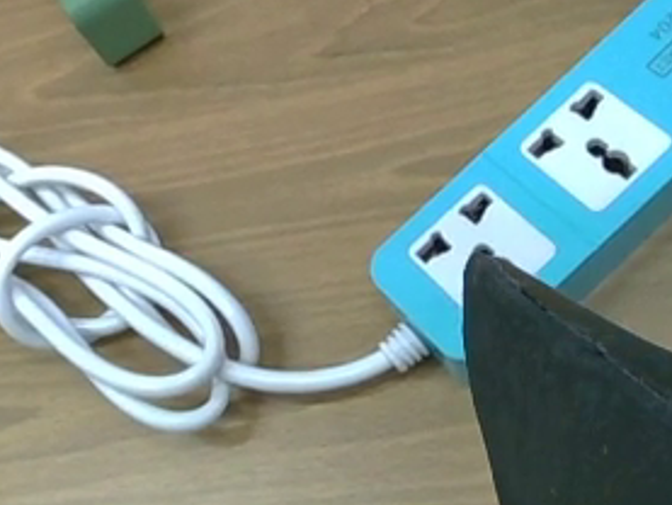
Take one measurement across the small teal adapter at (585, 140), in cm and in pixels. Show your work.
Real size ~ 5.4 cm
Opposite edges: (544, 96), (661, 222)
Apparent size = sqrt((661 - 544)**2 + (222 - 96)**2) = 172 px
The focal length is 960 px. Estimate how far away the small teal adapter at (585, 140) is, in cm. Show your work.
Depth = focal length * real size / apparent size = 960 * 5.4 / 172 = 30.1 cm
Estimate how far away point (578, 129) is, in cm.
30.4
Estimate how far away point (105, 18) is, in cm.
39.3
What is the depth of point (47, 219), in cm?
35.1
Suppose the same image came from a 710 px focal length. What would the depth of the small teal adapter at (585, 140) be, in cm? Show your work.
Depth = focal length * real size / apparent size = 710 * 5.4 / 172 = 22.3 cm
